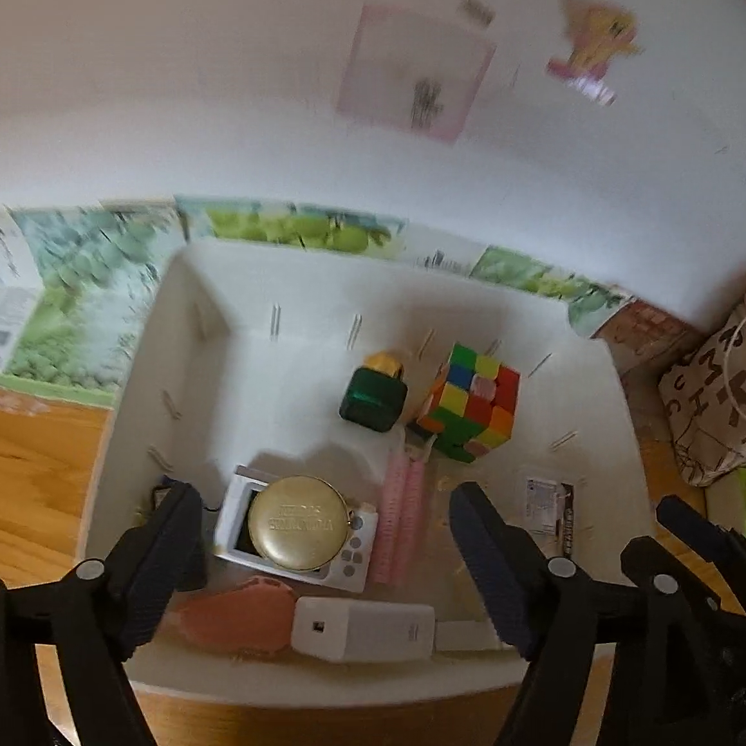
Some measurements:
Would the gripper, opening to 2 cm, be wide enough for the dark green block near (372, 402)? No
Along the camera's axes, how far is it from the small white adapter near (329, 629) to the dark green block near (372, 402) in each of left/right, up/down and forward/back? Right 2.9 cm, up 10.4 cm and forward 8.8 cm
On screen, is the small white adapter near (329, 629) positioned down or up compared with the colourful puzzle cube near (468, 408)? Down
For the small white adapter near (329, 629) to end up at the colourful puzzle cube near (468, 408), does it shift right or left? Right
